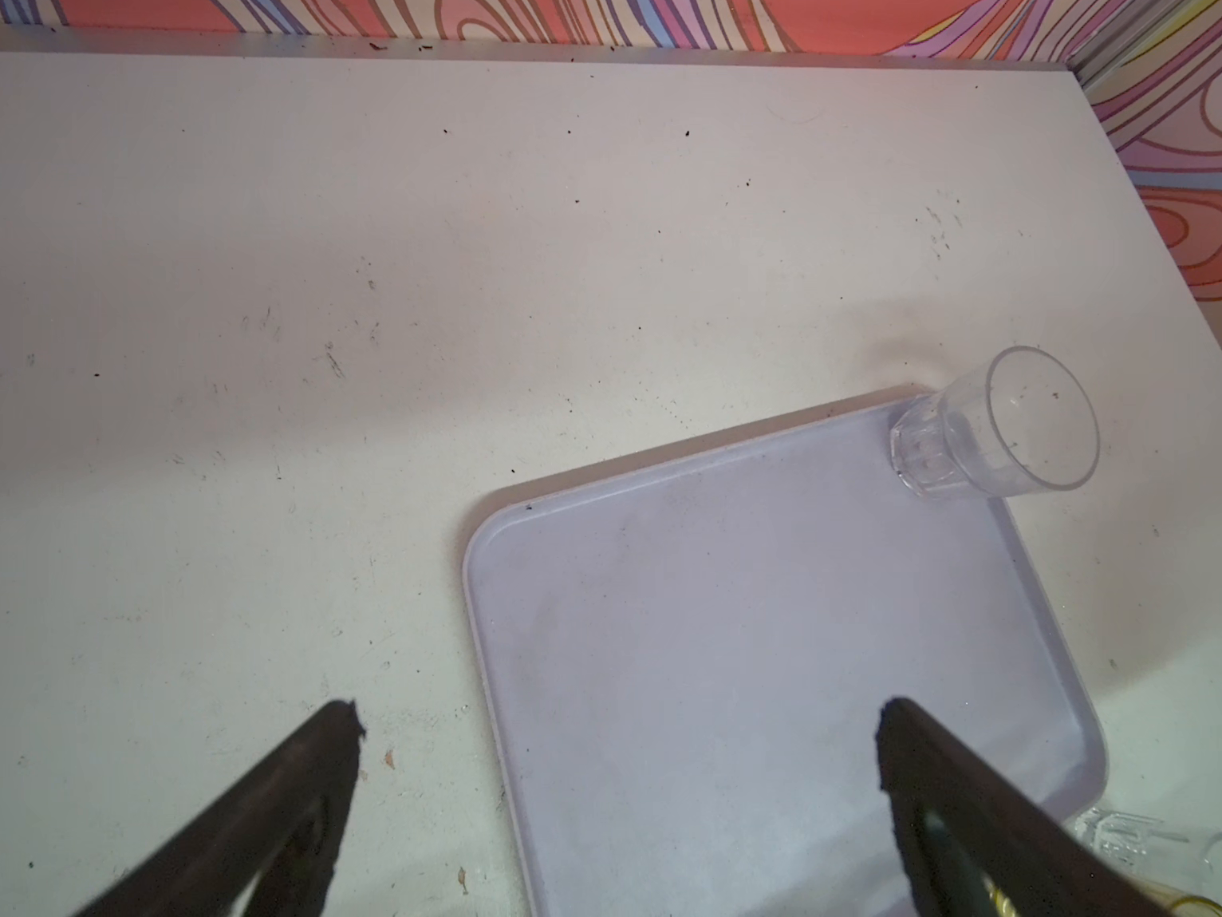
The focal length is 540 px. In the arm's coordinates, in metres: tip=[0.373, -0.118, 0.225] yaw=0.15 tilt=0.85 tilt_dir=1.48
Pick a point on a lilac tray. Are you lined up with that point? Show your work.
Lilac tray: pixel (711, 606)
Where the gripper would land if lowered straight down: (509, 673)
Offset right in the image ~ 0.117 m
Offset up in the image ~ 0.032 m
Image right, in the arm's axes = (cos(yaw), sin(yaw)) = (cos(0.15), sin(0.15)) = (0.989, 0.149)
Image up, in the arm's axes = (-sin(yaw), cos(yaw)) = (-0.149, 0.989)
Move = offset right * image right + offset up * image up = 0.117 * (0.989, 0.149) + 0.032 * (-0.149, 0.989) = (0.111, 0.049) m
New position = tip + move = (0.373, -0.118) + (0.111, 0.049) = (0.484, -0.069) m
Length of the move = sqrt(0.111**2 + 0.049**2) = 0.121 m
Lined up (within 0.02 m)? 0.121 >= 0.02, so no
